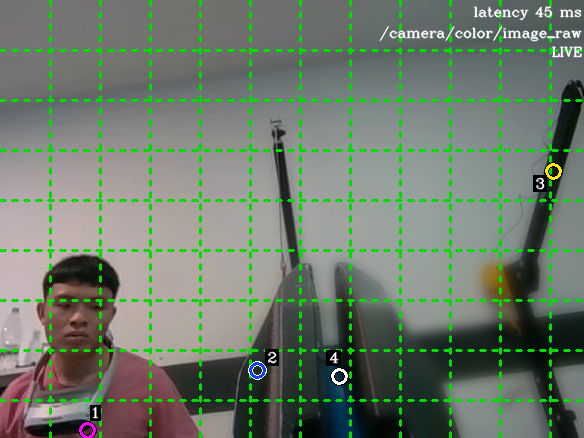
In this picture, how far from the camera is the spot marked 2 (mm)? Depth: 76mm.
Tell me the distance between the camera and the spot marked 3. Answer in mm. Somewhere near 1677mm.
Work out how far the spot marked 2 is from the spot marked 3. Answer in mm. About 1886mm, straight-line.
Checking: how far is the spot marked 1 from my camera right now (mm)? Somewhere near 1042mm.
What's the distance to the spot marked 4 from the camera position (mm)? I'd say 76mm.
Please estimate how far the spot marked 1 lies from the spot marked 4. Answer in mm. That's roughly 1174mm.
